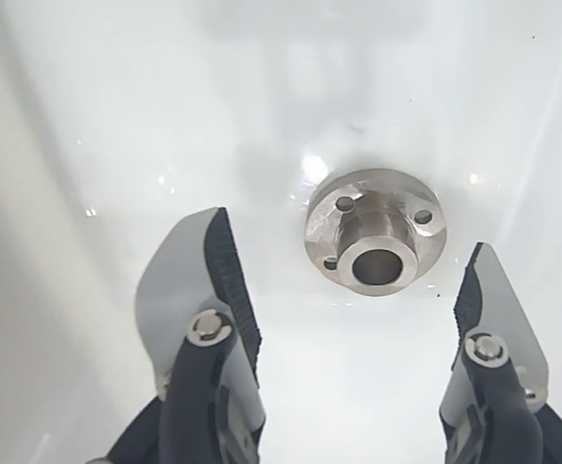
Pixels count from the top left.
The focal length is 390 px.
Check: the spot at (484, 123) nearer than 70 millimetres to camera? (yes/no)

no

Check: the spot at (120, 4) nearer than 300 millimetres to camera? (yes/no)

yes

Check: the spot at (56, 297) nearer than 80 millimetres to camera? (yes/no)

no

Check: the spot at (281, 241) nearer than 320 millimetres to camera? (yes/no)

yes

